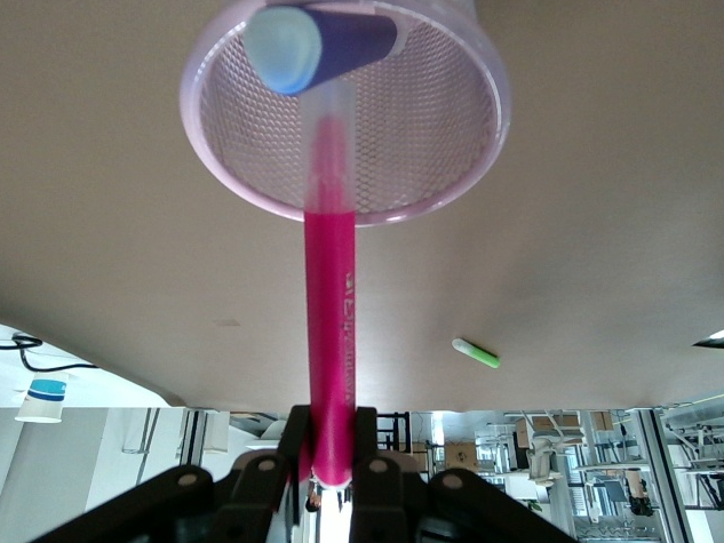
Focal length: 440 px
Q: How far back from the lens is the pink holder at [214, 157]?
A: 12.6 centimetres
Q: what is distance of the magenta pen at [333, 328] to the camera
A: 12.2 centimetres
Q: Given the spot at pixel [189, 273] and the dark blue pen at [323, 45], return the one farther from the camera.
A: The spot at pixel [189, 273]
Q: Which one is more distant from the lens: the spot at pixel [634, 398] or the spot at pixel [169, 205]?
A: The spot at pixel [634, 398]
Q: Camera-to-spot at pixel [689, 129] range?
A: 25.3 centimetres
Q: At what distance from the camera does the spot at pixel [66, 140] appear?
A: 26.2 centimetres
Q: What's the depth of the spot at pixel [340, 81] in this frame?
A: 9.9 centimetres
